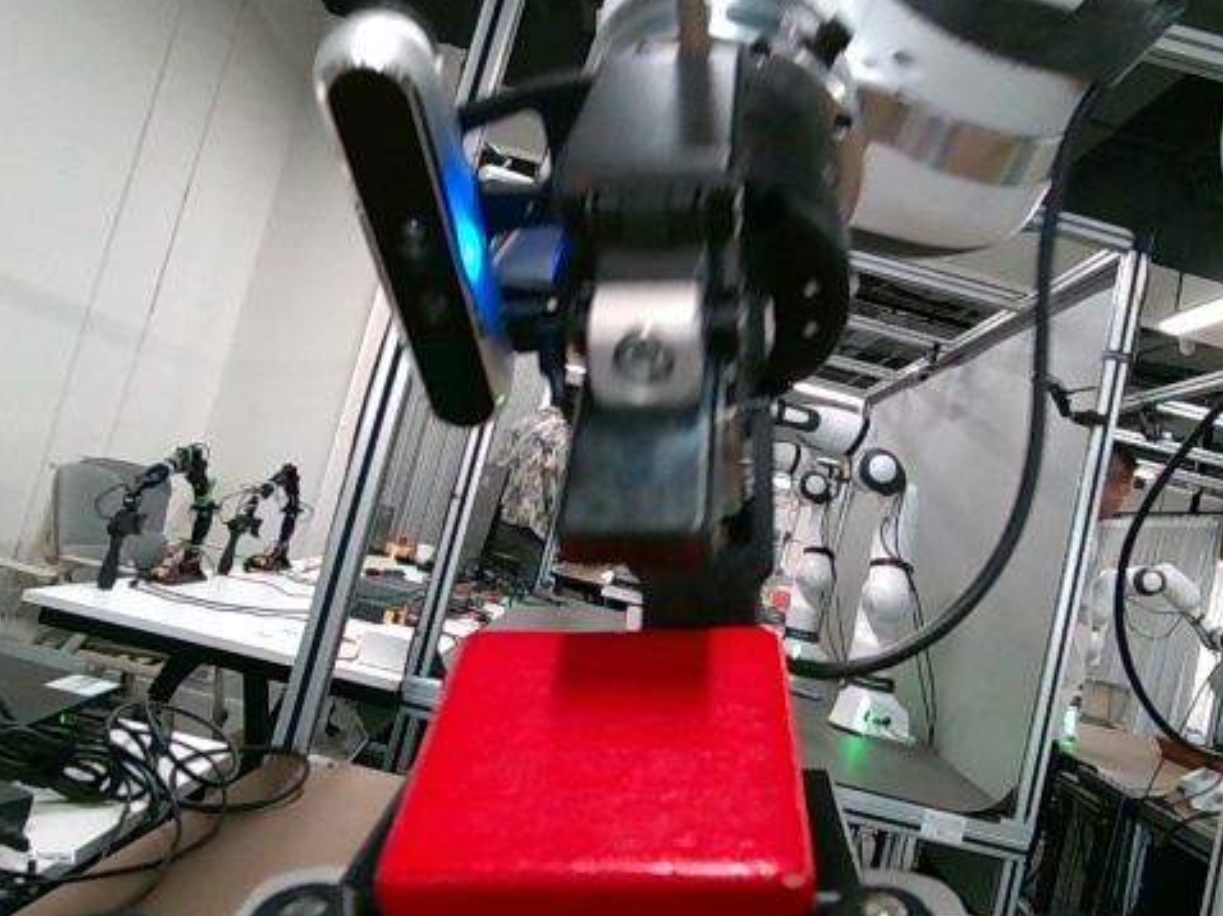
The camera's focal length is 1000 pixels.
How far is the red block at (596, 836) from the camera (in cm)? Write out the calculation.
Actual size ≈ 4.7 cm
Edge pixels: (390, 836), (807, 836)
Size in pixels = 807 - 390 = 417 px
Depth = focal length * actual size / size in pixels = 1000 * 4.7 / 417 = 11.3 cm
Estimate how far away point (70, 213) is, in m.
3.42
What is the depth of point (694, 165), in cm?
16.7
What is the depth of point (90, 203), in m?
3.51
